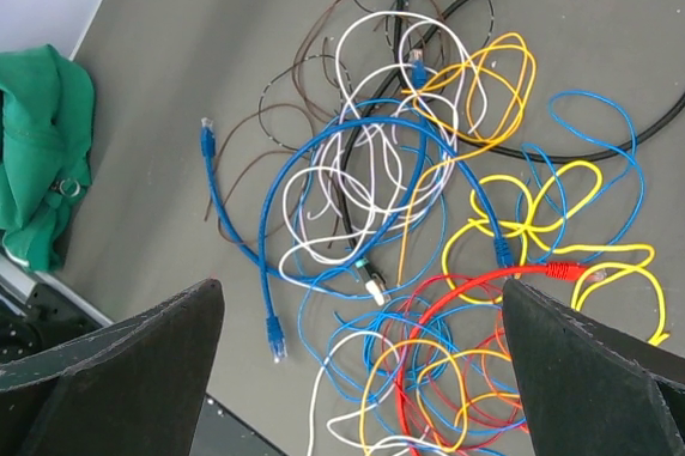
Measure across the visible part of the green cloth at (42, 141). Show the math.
Real size ≈ 25.7 cm
Edges: (42, 47), (42, 269)
Size in pixels = 269 - 47 = 222 px
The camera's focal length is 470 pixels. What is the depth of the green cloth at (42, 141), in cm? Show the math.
Distance from the camera = focal length × real size / size in pixels = 470 × 25.7 / 222 = 54.4 cm
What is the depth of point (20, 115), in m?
0.471
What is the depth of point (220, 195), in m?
0.494
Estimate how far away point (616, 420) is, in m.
0.081
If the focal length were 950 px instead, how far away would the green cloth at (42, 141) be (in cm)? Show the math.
Distance from the camera = focal length × real size / size in pixels = 950 × 25.7 / 222 = 110.0 cm
